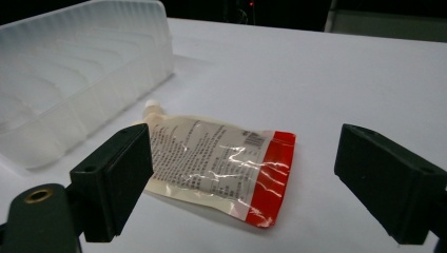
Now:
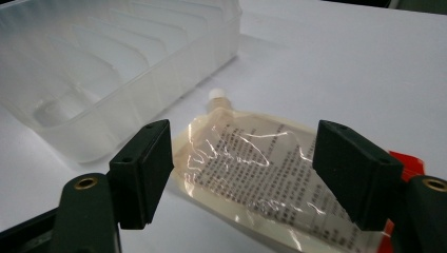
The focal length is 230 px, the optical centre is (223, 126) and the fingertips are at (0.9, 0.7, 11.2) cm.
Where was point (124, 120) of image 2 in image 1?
[70, 130]
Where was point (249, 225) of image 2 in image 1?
[167, 194]
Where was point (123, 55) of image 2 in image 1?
[66, 76]
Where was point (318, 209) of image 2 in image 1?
[215, 173]
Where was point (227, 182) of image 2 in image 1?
[154, 167]
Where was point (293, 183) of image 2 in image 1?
[200, 159]
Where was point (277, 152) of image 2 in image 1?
[192, 140]
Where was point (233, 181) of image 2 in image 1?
[159, 166]
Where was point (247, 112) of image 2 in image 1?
[176, 115]
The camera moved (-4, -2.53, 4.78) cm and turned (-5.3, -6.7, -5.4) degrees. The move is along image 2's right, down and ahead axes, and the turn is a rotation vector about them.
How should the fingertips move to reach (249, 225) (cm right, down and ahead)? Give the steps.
Same point in image 1: (167, 194)
Lens distortion: small
Corrected for the turn = (167, 194) rotated by (5.3, 6.7, 5.4) degrees = (191, 166)
Disparity in y = 166 - 225 = -59 px
Pixels from centre = 166 - 126 = 40 px
Depth = (focal length * move down - pixels from centre * move ahead) / disparity = (230 * (-2.53) - 40 * 4.78) / (-59) = (-581.9 - 191.2) / (-59) = -773.1 / (-59) = 13.1 cm
Right of the camera = (x - centre x) * depth / focal length = (249 - 223) * 13.1 / 230 = 1.5 cm
Down from the camera = (y - centre y) * depth / focal length = (225 - 126) * 13.1 / 230 = 5.6 cm
From the fingertips = (right, down, depth) - fingertips = (1.5, 5.6, 13.1) - (0.9, 0.7, 11.2) = (0.6, 4.9, 1.9) cm
If I closed now, would that point be between the fingertips? no
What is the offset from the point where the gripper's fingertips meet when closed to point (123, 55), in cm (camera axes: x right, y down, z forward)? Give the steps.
Same point in image 1: (66, 76)
Lens distortion: small, but there's too little parallax to triangulate reliably
Depth ~ 19.6 cm
Right of the camera = (x - centre x) * depth / focal length = (123 - 223) * 19.6 / 230 = -8.5 cm
Down from the camera = (y - centre y) * depth / focal length = (55 - 126) * 19.6 / 230 = -6.1 cm
From the fingertips = (right, down, depth) - fingertips = (-8.5, -6.1, 19.6) - (0.9, 0.7, 11.2) = (-9.4, -6.8, 8.4) cm
If I closed now, would that point be between the fingertips? no
